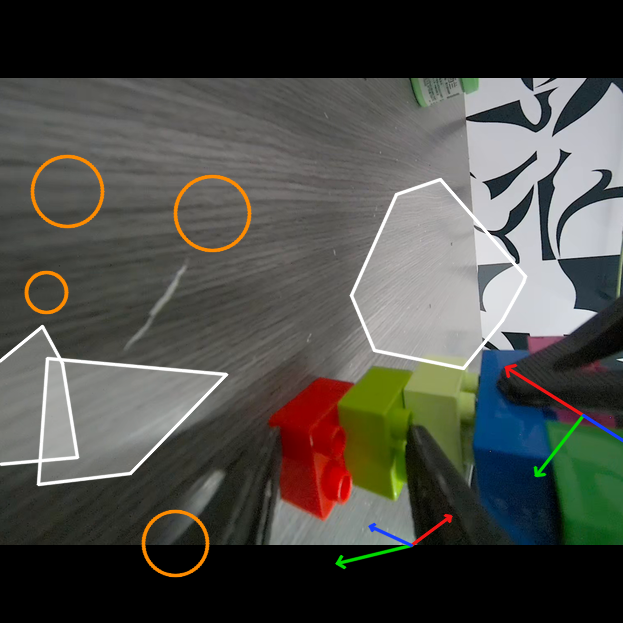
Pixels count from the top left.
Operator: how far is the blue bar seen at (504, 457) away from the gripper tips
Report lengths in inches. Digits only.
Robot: 2.0
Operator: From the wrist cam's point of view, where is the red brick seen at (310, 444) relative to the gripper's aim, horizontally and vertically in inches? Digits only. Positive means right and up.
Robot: [-0.3, 0.5]
